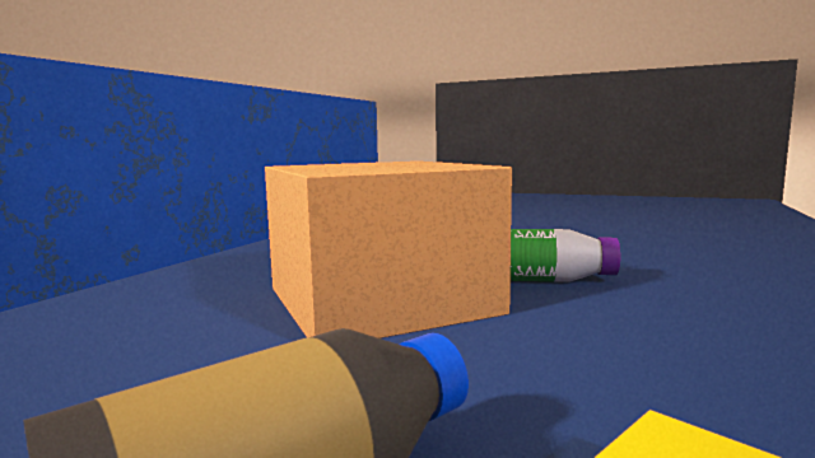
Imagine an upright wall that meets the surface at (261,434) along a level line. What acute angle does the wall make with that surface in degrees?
39°
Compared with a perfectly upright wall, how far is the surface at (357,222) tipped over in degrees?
0°
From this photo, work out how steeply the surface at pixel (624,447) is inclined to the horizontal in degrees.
0°
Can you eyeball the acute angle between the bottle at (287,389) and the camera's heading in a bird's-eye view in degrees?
50°
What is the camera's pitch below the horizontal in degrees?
10°
